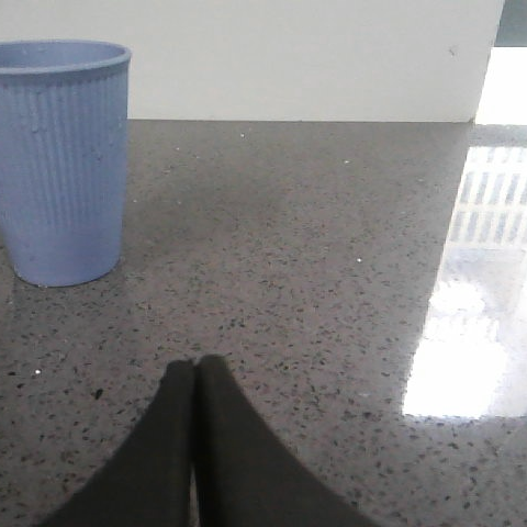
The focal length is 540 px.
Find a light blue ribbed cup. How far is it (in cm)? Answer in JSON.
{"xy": [41, 103], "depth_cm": 21.6}
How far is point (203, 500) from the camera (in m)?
0.093
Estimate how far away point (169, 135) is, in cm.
49.4
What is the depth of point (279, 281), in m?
0.276
